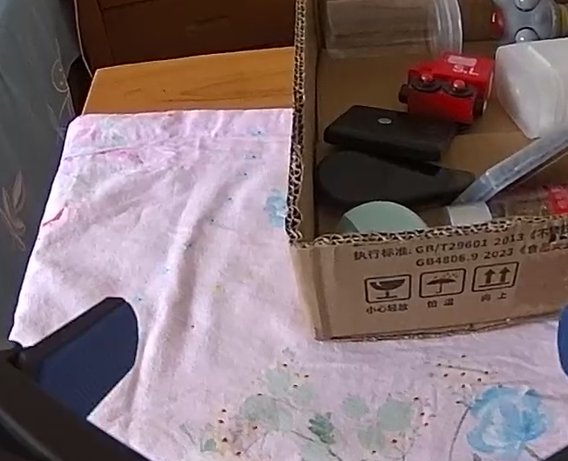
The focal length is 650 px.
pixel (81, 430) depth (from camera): 7.7 cm.
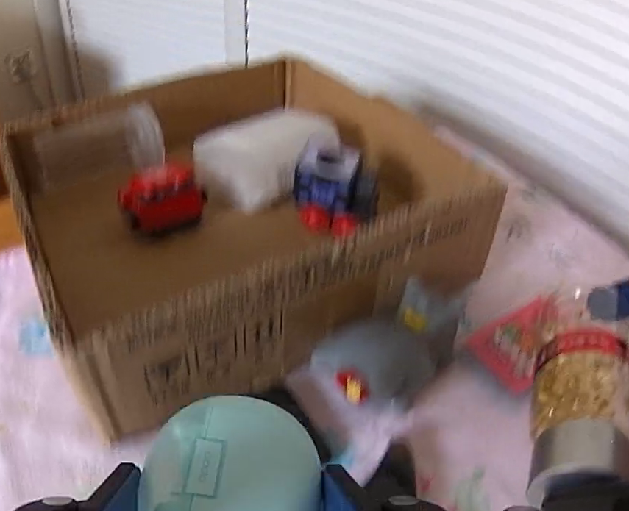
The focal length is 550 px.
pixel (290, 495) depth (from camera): 12.7 cm.
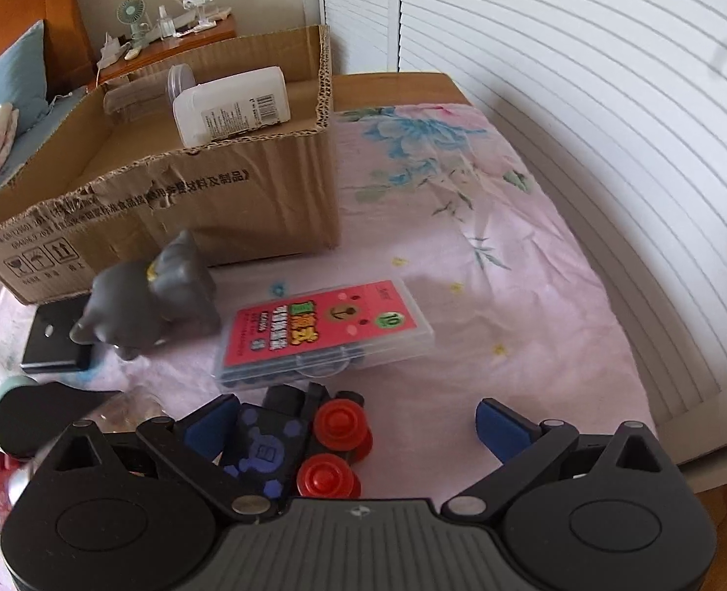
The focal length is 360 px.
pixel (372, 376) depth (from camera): 15.8 cm.
